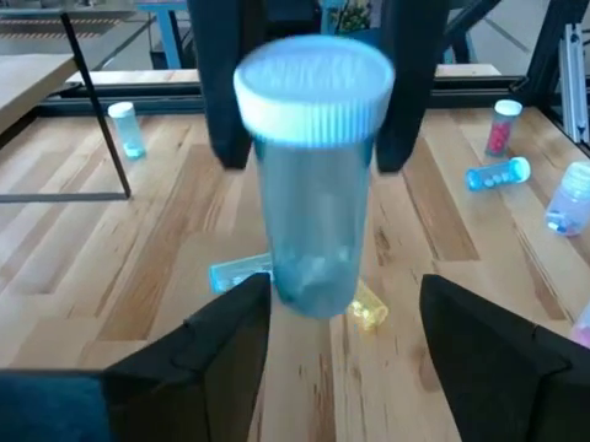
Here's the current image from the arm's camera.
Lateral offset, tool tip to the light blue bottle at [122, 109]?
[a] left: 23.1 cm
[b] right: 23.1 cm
a
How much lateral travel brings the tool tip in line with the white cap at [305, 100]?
Left: 1.2 cm
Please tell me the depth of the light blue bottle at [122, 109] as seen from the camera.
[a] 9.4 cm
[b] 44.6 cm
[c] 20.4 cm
b
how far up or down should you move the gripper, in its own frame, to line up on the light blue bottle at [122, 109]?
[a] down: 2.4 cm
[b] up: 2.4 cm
b
